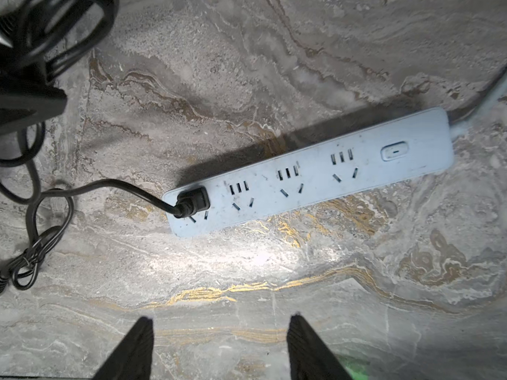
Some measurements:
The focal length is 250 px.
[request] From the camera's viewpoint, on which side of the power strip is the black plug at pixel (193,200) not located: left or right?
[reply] Right.
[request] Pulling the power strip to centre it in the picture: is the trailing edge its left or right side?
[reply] Right.
